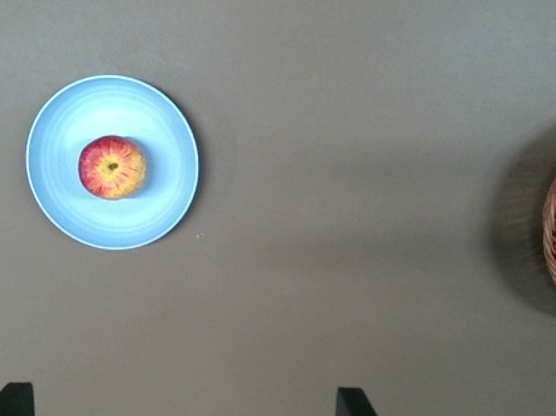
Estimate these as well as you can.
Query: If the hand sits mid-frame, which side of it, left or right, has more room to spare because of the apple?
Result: right
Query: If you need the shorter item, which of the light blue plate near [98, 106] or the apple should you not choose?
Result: the light blue plate
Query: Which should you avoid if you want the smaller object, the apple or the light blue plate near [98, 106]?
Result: the light blue plate
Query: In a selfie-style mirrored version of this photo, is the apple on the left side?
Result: no
